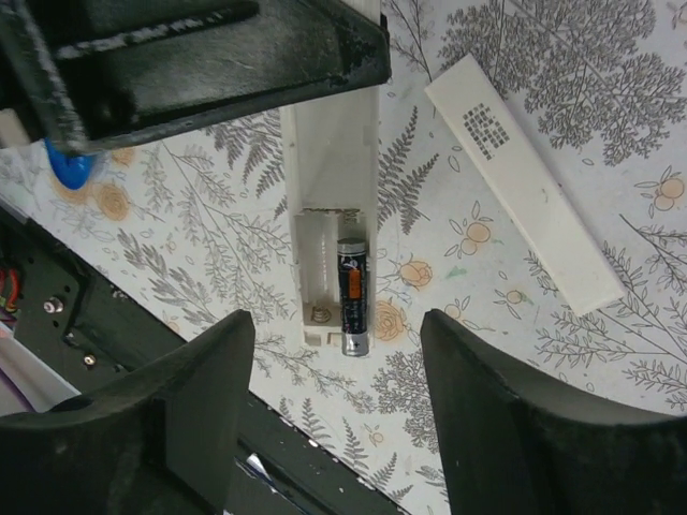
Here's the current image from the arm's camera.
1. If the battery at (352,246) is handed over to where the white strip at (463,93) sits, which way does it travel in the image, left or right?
right
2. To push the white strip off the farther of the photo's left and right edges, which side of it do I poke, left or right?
right
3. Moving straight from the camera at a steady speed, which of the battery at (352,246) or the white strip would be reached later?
the white strip
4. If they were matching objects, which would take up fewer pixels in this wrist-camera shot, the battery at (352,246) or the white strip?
the white strip
